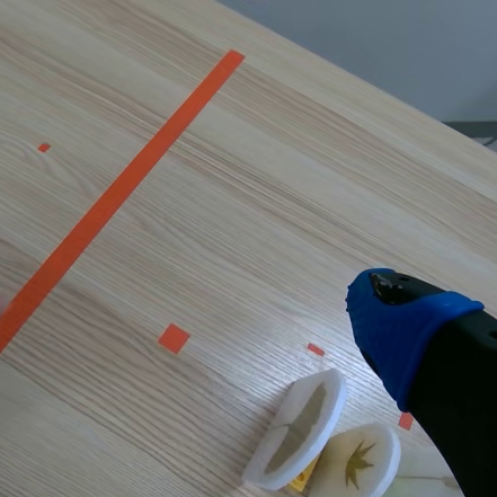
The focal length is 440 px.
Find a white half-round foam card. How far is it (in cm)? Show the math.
Location: (298, 434)
Opposite edges: (267, 489), (333, 368)
Span in pixels = sqrt((333 - 267)^2 + (489 - 368)^2) = 138 px
Real span: about 8.9 cm
Depth = focal length * real span / span in pixels = 440 * 8.9 / 138 = 28.4 cm
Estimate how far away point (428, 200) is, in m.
0.469
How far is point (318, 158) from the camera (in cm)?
46.4
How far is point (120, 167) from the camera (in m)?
0.416
